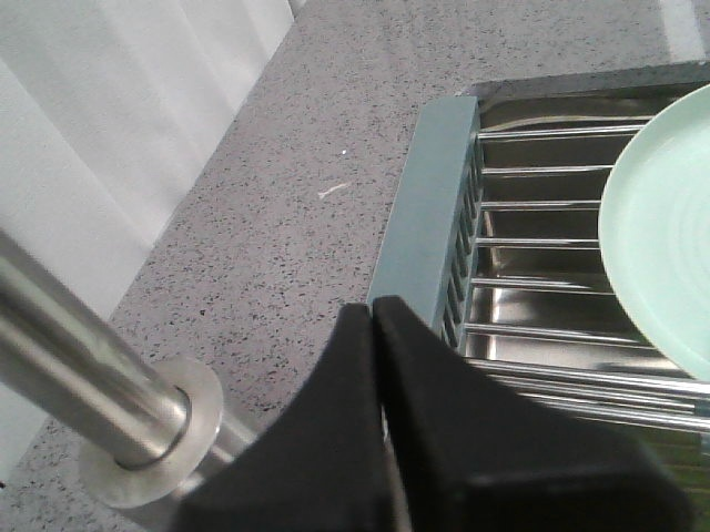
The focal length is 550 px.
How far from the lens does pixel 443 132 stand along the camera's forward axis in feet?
1.138

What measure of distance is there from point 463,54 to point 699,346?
276 millimetres

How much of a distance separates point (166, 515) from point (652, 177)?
0.961 feet

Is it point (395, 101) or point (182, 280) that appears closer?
point (182, 280)

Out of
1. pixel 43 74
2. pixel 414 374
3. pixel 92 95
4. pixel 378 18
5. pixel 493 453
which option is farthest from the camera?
pixel 378 18

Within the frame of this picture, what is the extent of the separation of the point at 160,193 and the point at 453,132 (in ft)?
0.620

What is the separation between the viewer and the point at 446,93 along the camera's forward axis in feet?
1.314

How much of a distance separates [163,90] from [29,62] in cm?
9.6

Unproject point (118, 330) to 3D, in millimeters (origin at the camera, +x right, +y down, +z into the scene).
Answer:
(-123, 49, 301)

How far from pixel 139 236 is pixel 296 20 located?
29.3 centimetres

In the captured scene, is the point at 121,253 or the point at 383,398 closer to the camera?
the point at 383,398

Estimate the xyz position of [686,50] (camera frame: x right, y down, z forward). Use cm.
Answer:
(23.9, -13.4, 38.1)

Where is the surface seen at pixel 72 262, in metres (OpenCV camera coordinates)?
(-0.140, 0.010, 0.285)

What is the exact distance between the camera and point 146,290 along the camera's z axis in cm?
31.4

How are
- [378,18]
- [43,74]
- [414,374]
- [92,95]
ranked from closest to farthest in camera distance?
[414,374], [43,74], [92,95], [378,18]

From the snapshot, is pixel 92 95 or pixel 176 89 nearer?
pixel 92 95

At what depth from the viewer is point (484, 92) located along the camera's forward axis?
37.9 centimetres

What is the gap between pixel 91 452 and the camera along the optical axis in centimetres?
14.0

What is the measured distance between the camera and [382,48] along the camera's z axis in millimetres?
452

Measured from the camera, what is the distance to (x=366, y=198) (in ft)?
1.105

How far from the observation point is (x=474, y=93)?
38.4 centimetres

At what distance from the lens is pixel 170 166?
35.5cm

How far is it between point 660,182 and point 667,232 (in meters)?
0.031
